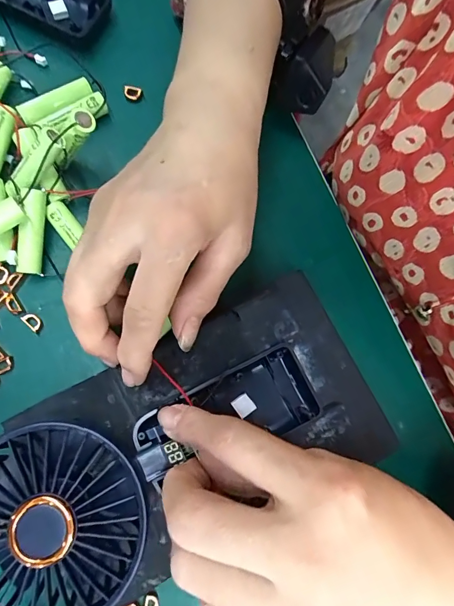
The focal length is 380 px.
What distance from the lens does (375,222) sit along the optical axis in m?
0.24

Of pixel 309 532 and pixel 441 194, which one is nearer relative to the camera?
pixel 309 532

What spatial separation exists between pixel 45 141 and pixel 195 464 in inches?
7.51

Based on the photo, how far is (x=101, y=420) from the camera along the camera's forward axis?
21.0 cm

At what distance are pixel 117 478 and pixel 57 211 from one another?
16.0 centimetres

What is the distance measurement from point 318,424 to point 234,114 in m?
0.17

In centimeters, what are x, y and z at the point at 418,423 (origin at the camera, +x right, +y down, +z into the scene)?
(11.8, 7.6, 24.6)

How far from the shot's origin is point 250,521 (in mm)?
133

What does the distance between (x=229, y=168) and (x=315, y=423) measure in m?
0.14

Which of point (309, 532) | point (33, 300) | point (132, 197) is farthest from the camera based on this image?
point (33, 300)

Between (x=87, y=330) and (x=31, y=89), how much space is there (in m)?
0.20

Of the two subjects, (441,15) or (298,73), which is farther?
(298,73)

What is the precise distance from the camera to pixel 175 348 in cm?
20.5

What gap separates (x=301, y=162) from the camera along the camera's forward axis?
27.3 cm

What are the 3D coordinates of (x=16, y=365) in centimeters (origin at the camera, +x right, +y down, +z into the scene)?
(-12.7, 3.8, 22.0)

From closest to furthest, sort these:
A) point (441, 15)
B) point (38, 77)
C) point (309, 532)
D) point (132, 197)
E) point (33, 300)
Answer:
point (309, 532)
point (132, 197)
point (441, 15)
point (33, 300)
point (38, 77)

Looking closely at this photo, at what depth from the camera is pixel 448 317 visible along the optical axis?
0.23m

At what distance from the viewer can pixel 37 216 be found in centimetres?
23.1

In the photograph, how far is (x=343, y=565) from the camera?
124mm

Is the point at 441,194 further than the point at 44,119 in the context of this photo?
No

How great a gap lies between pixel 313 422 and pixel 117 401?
110 millimetres

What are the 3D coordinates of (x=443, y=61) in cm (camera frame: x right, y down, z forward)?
(10.0, -11.3, 18.8)

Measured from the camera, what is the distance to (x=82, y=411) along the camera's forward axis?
0.21 m
